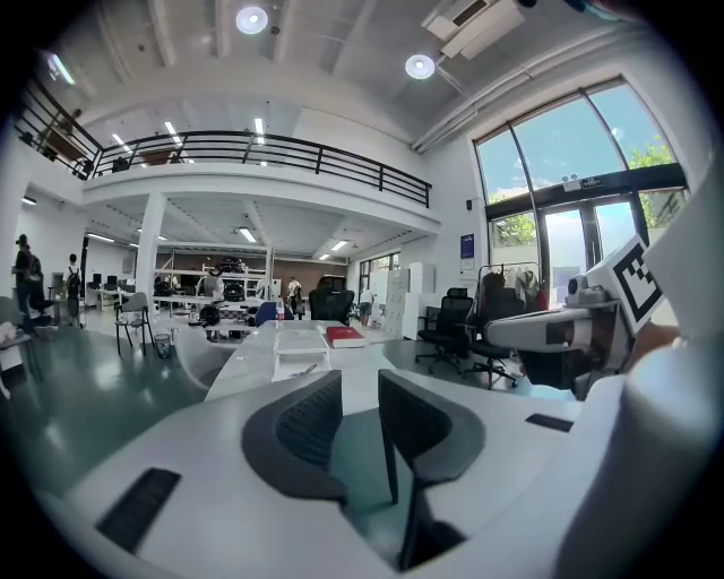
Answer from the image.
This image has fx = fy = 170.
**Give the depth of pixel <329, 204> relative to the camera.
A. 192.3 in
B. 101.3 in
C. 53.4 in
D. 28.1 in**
B.

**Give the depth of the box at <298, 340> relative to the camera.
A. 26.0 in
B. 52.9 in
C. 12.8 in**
A.

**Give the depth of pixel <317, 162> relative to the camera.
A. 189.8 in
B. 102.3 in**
B.

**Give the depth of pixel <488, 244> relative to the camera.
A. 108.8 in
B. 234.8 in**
A.

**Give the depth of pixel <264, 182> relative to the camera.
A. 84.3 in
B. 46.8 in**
A.

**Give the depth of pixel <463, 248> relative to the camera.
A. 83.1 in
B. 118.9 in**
B.

